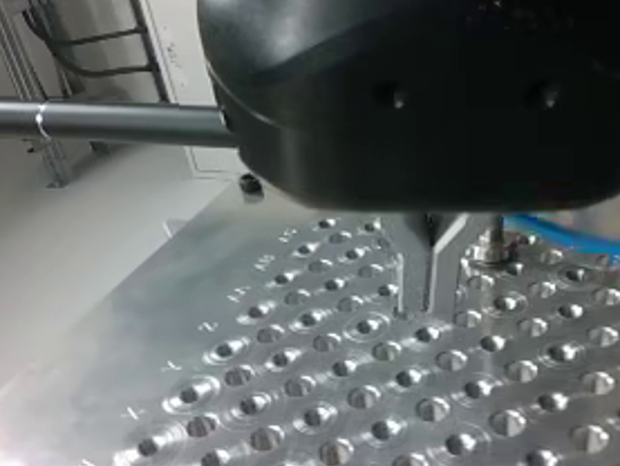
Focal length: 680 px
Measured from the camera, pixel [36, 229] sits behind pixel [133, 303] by 66.1 inches.
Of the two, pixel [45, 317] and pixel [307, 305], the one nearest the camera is pixel [307, 305].
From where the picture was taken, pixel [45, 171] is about 86.2 inches away.
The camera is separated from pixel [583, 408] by 6.7 inches.
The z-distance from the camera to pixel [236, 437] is 7.2 inches.
